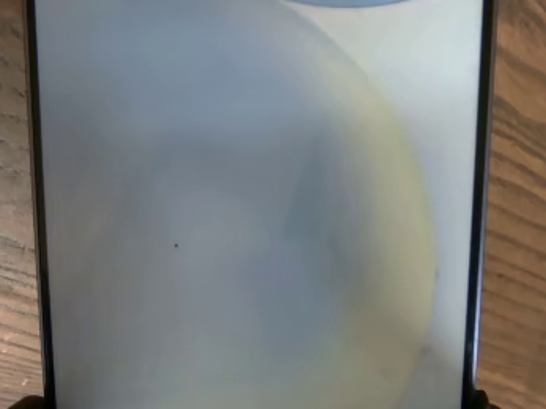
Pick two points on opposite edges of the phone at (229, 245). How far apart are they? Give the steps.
Real size ≈ 7.4 cm
Opposite edges: (36, 245), (482, 245)
Apparent size = 482 - 36 = 446 px
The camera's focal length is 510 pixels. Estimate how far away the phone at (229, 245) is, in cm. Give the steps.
Distance = focal length · real size / apparent size = 510 · 7.4 / 446 = 8.5 cm
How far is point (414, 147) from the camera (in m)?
0.081
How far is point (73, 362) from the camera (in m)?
0.088
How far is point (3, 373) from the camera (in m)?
0.169
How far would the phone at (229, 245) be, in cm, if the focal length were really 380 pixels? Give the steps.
Distance = focal length · real size / apparent size = 380 · 7.4 / 446 = 6.3 cm
